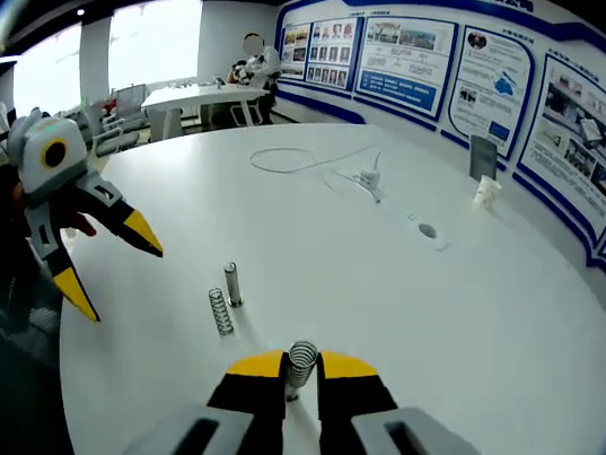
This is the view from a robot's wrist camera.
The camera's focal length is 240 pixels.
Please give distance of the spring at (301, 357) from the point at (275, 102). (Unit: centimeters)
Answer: 507.0 cm
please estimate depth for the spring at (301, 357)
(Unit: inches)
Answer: 4.4 in
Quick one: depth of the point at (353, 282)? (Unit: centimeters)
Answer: 28.5 cm
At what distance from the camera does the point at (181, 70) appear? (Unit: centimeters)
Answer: 318.3 cm
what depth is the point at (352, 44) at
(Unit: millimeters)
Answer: 2288 mm
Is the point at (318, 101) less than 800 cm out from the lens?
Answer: yes
